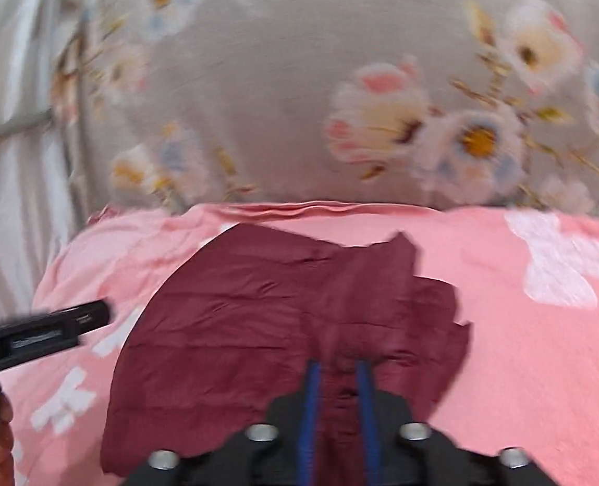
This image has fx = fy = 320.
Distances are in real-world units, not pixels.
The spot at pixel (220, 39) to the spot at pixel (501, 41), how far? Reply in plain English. Looks like 17.3 in.
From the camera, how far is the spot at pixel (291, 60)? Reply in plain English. It's 17.5 in away.
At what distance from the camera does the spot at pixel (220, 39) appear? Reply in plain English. It's roughly 17.6 in from the lens.
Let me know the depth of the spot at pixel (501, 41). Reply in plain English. 14.0 in or so.
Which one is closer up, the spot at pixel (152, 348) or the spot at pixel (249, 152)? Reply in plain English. The spot at pixel (152, 348) is the nearer one.
